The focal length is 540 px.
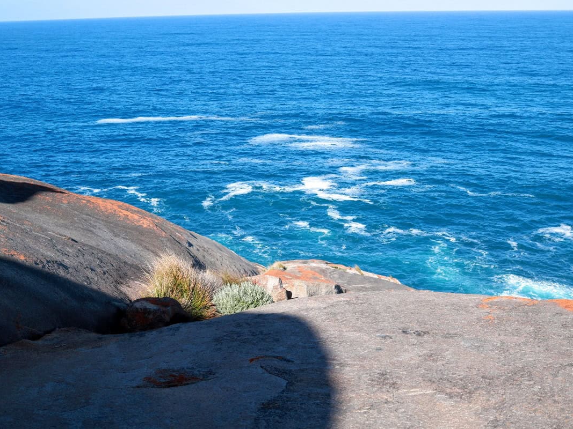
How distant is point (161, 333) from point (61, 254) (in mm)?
4241

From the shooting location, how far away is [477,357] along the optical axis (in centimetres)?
758

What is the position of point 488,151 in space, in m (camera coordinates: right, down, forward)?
(23.84, -7.44, 63.56)

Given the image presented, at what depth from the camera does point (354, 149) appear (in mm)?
65271

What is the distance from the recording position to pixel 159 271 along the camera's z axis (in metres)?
13.1

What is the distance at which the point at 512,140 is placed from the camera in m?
66.9

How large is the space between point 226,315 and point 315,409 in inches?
173

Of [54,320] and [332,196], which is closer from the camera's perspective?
[54,320]

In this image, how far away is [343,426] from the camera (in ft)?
19.3

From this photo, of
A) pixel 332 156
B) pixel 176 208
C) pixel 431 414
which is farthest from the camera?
pixel 332 156

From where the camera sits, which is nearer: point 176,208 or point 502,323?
point 502,323

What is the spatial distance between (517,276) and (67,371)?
37.4 metres

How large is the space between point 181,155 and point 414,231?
3188 cm

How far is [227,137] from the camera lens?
7207 centimetres

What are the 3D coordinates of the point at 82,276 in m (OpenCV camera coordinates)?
(-4.58, 1.40, 11.96)

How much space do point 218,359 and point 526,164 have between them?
5794 centimetres

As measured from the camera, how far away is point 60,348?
882 centimetres

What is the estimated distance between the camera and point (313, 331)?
9001 millimetres

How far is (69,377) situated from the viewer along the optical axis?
7396mm

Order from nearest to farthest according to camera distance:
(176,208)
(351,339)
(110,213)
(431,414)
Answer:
1. (431,414)
2. (351,339)
3. (110,213)
4. (176,208)

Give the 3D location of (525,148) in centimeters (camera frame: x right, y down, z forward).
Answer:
(2831, -786, 6401)

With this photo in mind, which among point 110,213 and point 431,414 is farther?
point 110,213

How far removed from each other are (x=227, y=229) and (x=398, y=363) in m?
39.7
